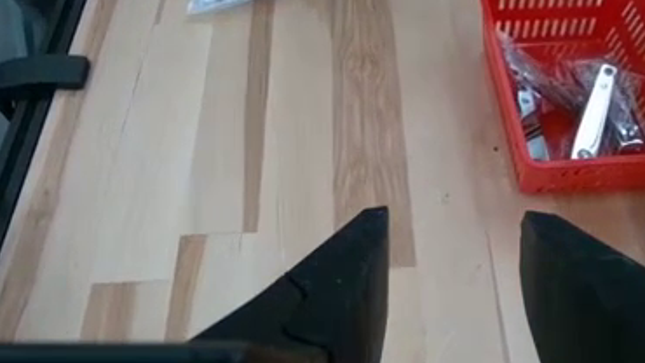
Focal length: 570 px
What is the depth value of the spot at pixel 642,49?
0.340 m

For the spot at pixel 459,321 and the spot at pixel 326,143, whose distance to the camera is larger?
the spot at pixel 326,143

How much more distant from the viewpoint is the spot at pixel 272,13 than the spot at pixel 154,295?
0.101 m

From where this photo was taken, how far away is the spot at pixel 0,241?
0.349 m

From the spot at pixel 459,321, how far is the spot at pixel 642,49?
0.214 m

